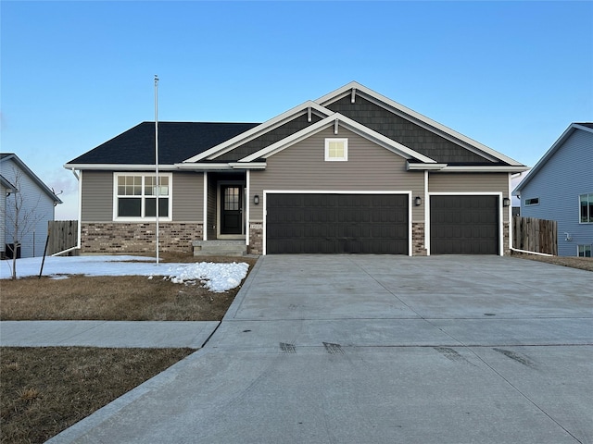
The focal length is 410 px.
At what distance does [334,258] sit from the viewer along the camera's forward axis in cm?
1421

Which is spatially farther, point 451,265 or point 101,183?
point 101,183

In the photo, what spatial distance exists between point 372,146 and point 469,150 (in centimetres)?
430

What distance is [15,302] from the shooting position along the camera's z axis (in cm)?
729

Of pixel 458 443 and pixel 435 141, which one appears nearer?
pixel 458 443

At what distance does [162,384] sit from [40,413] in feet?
3.27

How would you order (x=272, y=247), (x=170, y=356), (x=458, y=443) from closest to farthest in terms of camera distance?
(x=458, y=443) → (x=170, y=356) → (x=272, y=247)

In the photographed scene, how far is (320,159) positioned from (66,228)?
10556 mm

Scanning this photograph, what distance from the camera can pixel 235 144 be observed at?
633 inches

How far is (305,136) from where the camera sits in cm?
1538

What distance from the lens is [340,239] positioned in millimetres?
15422

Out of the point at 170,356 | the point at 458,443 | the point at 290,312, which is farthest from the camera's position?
the point at 290,312

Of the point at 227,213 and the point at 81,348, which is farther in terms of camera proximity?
the point at 227,213

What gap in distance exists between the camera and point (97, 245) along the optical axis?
52.5 ft

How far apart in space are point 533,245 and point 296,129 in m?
10.9

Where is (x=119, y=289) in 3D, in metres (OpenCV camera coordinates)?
(-3.71, 1.40, 8.51)

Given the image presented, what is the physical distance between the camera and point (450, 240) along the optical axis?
628 inches

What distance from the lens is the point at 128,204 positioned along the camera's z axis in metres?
16.1

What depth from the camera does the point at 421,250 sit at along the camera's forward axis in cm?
1560

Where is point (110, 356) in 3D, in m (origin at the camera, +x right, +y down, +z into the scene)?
(-2.12, 1.54, 4.66)

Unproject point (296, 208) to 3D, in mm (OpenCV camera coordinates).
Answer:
(18, -511, 15484)

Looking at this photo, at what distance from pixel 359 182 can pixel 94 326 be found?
445 inches

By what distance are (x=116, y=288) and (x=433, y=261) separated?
9947 mm
